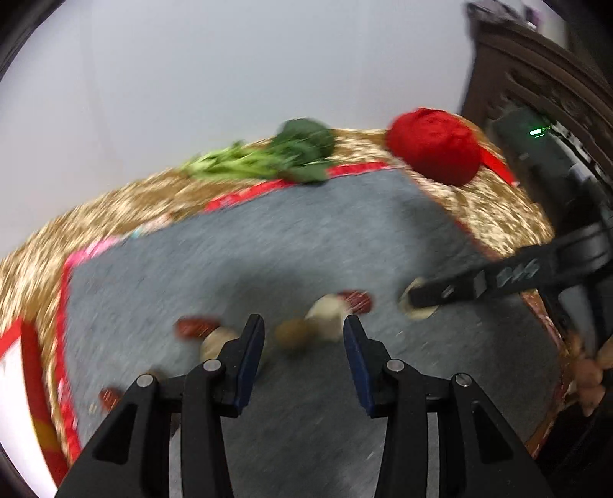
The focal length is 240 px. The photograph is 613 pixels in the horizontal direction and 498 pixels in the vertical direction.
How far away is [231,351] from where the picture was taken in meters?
0.082

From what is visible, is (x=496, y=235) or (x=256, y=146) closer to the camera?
(x=496, y=235)

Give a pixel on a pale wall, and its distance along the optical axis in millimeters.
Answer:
(230, 77), 226 millimeters

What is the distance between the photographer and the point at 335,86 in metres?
0.301

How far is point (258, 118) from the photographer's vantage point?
29.1 centimetres

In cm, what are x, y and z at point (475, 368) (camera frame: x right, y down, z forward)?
(12.9, 8.1, 13.0)

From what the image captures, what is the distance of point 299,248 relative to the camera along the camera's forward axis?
0.197 metres

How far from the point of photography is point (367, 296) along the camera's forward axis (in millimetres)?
164

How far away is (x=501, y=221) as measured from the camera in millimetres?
243

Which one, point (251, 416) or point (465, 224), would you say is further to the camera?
point (465, 224)

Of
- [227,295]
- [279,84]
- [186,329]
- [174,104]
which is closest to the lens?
[186,329]

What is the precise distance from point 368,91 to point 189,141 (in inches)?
12.16

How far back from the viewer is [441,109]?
423mm

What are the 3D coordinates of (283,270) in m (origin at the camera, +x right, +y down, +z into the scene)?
(-0.016, 0.008, 0.184)

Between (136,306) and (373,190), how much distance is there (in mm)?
254

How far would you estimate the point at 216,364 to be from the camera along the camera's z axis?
2.81 inches

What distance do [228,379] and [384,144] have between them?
0.410 meters

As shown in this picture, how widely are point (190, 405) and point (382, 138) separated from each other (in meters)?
0.445
